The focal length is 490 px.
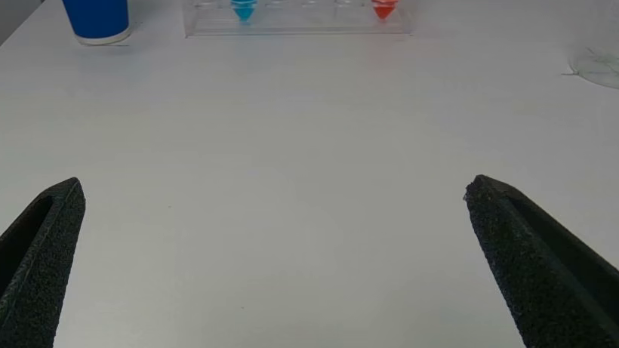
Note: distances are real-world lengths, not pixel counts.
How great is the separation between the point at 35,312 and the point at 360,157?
299mm

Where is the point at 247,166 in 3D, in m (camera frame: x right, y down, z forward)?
(-0.045, -0.005, 0.350)

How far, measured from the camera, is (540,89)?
457 mm

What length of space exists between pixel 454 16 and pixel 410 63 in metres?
0.140

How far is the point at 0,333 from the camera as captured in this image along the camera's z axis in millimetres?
68

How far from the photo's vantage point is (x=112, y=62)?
472 millimetres

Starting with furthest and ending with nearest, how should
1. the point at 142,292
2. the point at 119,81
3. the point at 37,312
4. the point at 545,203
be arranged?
1. the point at 119,81
2. the point at 545,203
3. the point at 142,292
4. the point at 37,312

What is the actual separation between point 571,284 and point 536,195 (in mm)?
271

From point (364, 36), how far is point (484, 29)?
0.130 metres

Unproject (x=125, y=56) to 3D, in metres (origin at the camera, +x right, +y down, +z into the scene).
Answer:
(-0.187, -0.119, 0.482)

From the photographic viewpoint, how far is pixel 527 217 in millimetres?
109

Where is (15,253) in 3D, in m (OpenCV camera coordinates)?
(-0.056, 0.015, 0.085)

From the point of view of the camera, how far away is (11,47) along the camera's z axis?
0.491 meters

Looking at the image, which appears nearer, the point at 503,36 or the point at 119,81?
the point at 119,81

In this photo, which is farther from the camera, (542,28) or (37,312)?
(542,28)

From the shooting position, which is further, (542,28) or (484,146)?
(542,28)

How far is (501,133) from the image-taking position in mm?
399

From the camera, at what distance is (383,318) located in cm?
25.4

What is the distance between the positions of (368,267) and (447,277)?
1.69 inches

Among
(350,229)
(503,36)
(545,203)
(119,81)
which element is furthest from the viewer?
(503,36)

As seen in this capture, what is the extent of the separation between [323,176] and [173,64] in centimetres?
22.2

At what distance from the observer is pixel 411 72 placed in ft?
1.561

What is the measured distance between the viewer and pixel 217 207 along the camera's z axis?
314 mm
